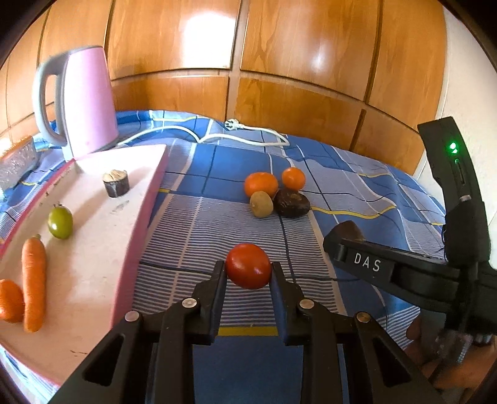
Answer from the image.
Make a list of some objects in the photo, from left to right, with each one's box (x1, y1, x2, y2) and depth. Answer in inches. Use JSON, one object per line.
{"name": "sushi roll", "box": [103, 170, 130, 198], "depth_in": 7.3}
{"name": "white power cord", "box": [117, 118, 290, 146], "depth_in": 18.0}

